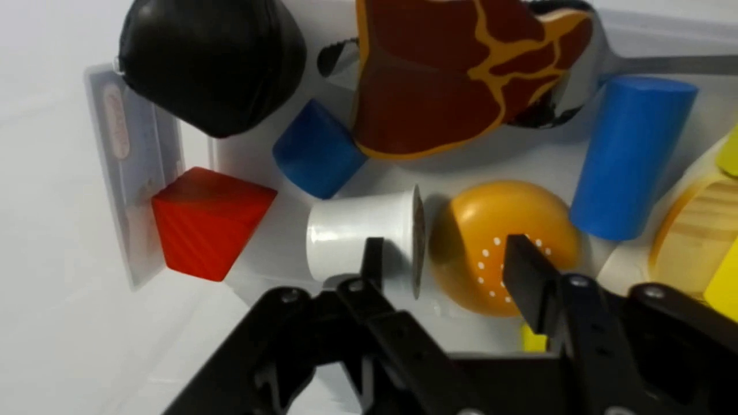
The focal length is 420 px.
The estimated width of the red block at column 210, row 225 is 0.040 metres.
The Euclidean distance from the white cup at column 340, row 237 to the toy steak at column 426, row 86 measures 0.067 metres.
